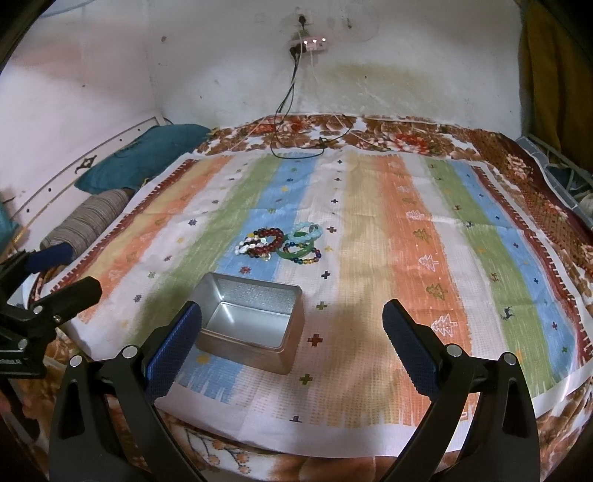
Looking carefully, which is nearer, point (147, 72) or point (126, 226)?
point (126, 226)

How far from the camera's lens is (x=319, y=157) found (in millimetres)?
740

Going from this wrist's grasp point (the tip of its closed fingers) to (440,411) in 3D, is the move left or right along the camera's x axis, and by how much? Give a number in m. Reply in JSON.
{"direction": "right", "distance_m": 0.040}

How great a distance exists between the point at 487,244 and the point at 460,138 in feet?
2.18

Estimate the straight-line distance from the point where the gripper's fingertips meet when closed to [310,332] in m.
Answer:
0.18

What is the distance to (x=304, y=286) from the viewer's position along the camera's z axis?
1.156 ft

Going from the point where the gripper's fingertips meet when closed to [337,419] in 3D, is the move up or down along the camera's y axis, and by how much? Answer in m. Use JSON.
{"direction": "down", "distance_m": 0.151}

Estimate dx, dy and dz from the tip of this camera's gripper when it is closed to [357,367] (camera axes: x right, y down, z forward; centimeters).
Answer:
(7.2, 11.2, 10.7)

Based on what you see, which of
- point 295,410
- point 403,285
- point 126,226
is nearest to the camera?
point 295,410

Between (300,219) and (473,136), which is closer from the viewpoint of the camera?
(300,219)

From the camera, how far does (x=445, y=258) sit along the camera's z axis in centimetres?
35.5

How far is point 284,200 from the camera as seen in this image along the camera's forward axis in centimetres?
55.0

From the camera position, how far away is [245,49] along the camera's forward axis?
79.0 cm

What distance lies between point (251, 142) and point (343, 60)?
572 millimetres

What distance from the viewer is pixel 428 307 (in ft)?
0.94

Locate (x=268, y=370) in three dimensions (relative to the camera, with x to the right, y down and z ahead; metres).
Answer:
(-0.034, 0.155, 0.243)

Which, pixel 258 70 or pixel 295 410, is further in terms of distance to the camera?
pixel 258 70

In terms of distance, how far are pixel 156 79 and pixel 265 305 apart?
148.6 centimetres

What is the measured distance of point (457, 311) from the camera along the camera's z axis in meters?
0.27

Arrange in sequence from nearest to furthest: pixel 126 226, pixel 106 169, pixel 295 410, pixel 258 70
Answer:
pixel 295 410, pixel 126 226, pixel 106 169, pixel 258 70

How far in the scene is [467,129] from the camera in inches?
29.84

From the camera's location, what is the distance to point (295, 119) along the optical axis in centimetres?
98.4

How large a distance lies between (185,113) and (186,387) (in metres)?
1.36

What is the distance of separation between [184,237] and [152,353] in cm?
46.3

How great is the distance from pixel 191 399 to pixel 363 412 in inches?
7.89

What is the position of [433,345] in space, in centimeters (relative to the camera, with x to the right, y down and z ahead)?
(5.2, 3.9, 6.8)

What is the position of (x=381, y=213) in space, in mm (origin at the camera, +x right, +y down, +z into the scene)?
(187, -62, 469)
